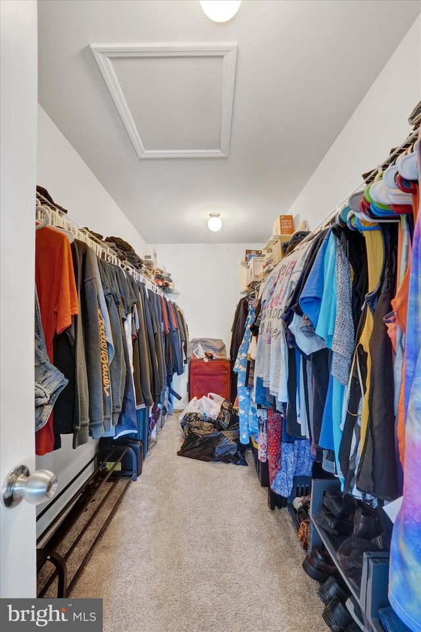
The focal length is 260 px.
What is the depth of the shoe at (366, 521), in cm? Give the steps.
Opposite edges: (366, 503), (366, 540)
True size across the view ≈ 14.5 cm
Size in the image = 540 − 503 = 37 px
Depth = focal length × true size / size in the image = 260 × 14.5 / 37 = 101.9 cm
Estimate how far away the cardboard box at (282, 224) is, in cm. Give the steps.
Opposite edges: (272, 225), (294, 225)
True size across the view ≈ 19.1 cm
Size in the image = 294 − 272 = 22 px
Depth = focal length × true size / size in the image = 260 × 19.1 / 22 = 225.7 cm
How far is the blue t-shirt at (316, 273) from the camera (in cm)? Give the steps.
Opposite edges: (330, 229), (313, 327)
True size across the view ≈ 33.3 cm
Size in the image = √((330 − 313)² + (327 − 229)²) = 99 px
Depth = focal length × true size / size in the image = 260 × 33.3 / 99 = 87.5 cm
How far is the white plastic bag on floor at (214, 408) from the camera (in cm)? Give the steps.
Opposite edges: (215, 393), (208, 417)
True size across the view ≈ 30.1 cm
Size in the image = √((215 − 208)² + (417 − 393)²) = 25 px
Depth = focal length × true size / size in the image = 260 × 30.1 / 25 = 313.0 cm
